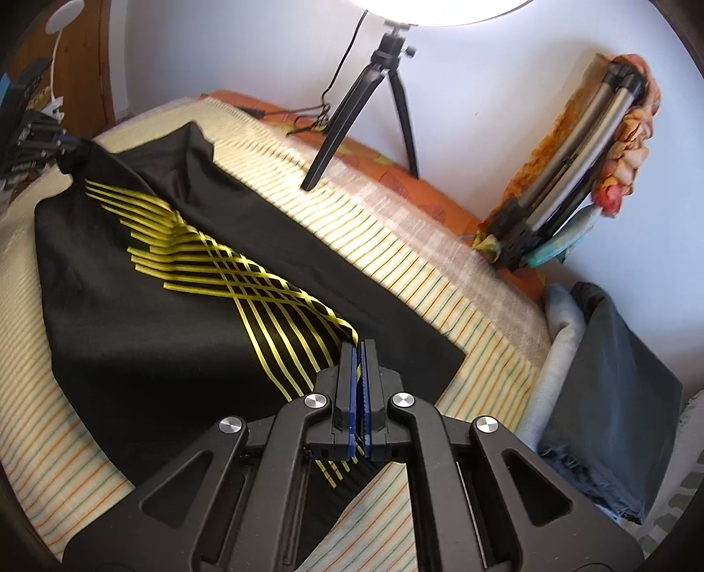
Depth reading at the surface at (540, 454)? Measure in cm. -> 13.6 cm
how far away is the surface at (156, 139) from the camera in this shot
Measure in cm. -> 28.3 cm
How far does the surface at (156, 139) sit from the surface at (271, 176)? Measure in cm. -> 22.1 cm
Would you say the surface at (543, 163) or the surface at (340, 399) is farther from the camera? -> The surface at (543, 163)
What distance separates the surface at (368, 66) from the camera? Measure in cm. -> 23.1 cm
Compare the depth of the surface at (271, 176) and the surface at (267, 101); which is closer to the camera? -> The surface at (271, 176)
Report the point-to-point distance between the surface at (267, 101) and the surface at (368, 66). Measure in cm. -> 29.3 cm
